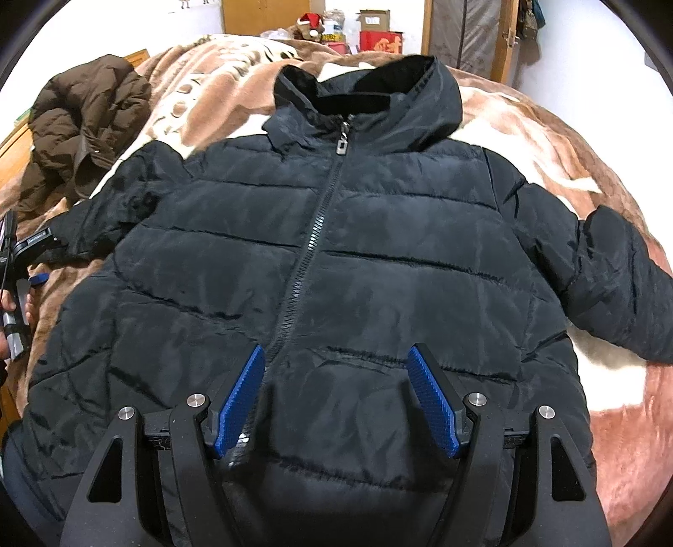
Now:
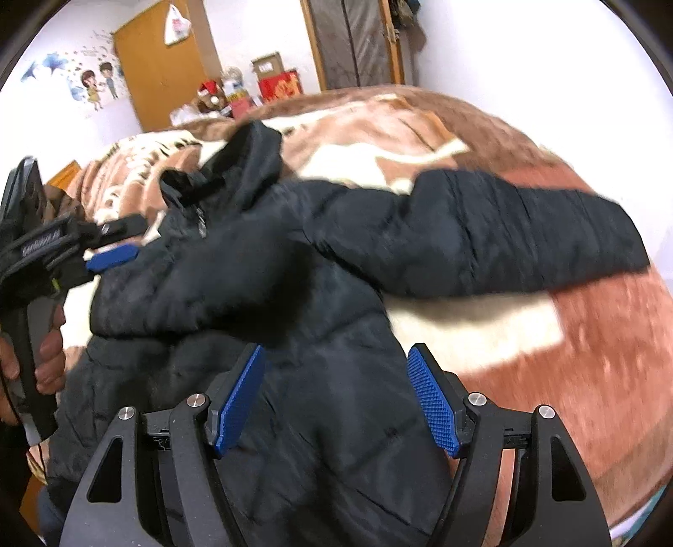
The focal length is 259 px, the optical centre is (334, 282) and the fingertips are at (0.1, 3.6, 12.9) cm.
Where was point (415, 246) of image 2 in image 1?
[610, 284]
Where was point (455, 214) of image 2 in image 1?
[629, 267]
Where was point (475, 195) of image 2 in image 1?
[641, 256]
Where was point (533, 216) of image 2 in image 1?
[655, 290]
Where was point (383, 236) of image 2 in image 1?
[584, 259]
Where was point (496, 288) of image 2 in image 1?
[626, 345]
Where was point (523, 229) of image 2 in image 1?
[650, 299]
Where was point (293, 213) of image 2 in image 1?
[485, 181]
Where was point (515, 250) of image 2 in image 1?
[646, 317]
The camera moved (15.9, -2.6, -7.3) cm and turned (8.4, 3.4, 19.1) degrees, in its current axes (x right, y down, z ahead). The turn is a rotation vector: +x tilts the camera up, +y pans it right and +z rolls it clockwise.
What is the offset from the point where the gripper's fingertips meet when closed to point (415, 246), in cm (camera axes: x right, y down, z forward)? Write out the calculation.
Same point in image 1: (610, 284)
Lens distortion: too large to triangulate
Depth by eye ≈ 22.2 cm
Right of the camera ≈ 7.3 cm
Down from the camera ≈ -3.2 cm
Offset = (right, down, depth) - fingertips = (7.3, -3.2, 22.2) - (0.1, 3.6, 12.9) = (7.2, -6.8, 9.3) cm
Between the fingers? no
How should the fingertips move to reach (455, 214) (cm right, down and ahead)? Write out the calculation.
Same point in image 1: (629, 267)
Lens distortion: too large to triangulate
Depth by eye ≈ 22.4 cm
Right of the camera ≈ 11.6 cm
Down from the camera ≈ -6.5 cm
Offset = (right, down, depth) - fingertips = (11.6, -6.5, 22.4) - (0.1, 3.6, 12.9) = (11.5, -10.1, 9.5) cm
Between the fingers? no
